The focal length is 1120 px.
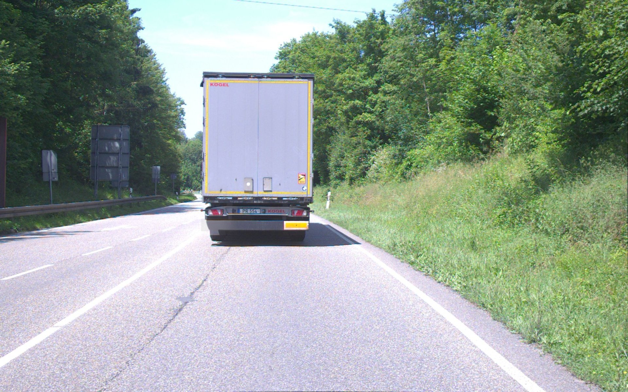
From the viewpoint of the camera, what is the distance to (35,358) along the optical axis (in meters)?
9.41

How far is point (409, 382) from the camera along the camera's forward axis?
8314 millimetres

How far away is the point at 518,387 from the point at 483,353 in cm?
169

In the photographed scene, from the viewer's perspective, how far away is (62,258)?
70.6 ft

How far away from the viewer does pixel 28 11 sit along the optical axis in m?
49.6

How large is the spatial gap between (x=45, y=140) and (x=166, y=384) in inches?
1866

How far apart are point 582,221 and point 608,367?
34.1 ft

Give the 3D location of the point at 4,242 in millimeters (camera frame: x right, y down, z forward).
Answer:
(-7539, 1237, 27448)

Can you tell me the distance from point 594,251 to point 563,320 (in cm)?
585

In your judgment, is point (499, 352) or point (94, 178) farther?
point (94, 178)

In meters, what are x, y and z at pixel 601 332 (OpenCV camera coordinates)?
(2.73, 1.31, 10.54)

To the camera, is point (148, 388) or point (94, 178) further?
point (94, 178)

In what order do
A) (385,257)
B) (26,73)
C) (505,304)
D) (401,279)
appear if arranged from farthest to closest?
(26,73), (385,257), (401,279), (505,304)

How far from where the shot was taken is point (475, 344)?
10.3m

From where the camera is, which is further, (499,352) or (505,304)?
(505,304)

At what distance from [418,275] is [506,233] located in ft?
17.3

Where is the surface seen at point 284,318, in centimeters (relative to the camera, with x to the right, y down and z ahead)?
(-30, 136, 1206)

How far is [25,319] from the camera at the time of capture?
12.0m

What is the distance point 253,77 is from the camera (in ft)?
81.9

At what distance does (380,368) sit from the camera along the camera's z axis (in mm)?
8948

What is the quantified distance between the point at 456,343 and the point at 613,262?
622 centimetres

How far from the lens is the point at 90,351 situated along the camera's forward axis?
9732 mm

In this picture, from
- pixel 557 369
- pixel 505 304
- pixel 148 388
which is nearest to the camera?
pixel 148 388
